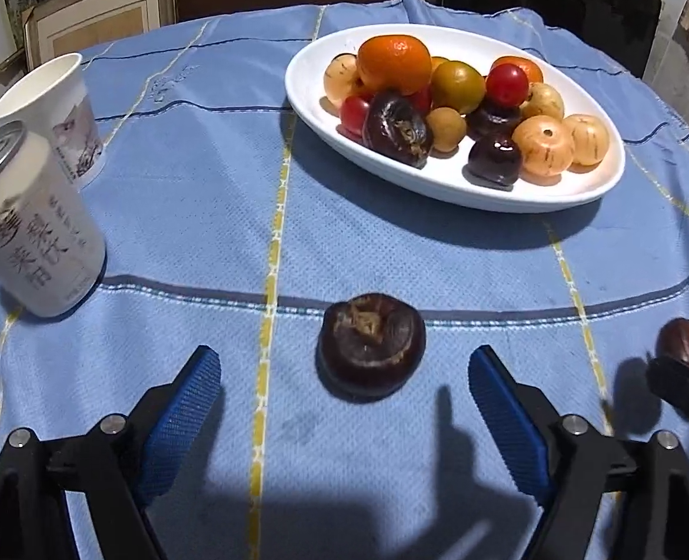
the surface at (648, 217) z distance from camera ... 0.20 meters.
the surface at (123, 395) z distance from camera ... 0.13 meters.
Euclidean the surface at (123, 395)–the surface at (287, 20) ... 0.45 meters.
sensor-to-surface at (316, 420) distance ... 0.13 meters.
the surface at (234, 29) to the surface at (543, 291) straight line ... 0.44 meters.
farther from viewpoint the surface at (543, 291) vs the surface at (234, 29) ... The surface at (234, 29).
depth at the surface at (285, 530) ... 0.11 meters.
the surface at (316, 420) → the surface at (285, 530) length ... 0.05 meters.
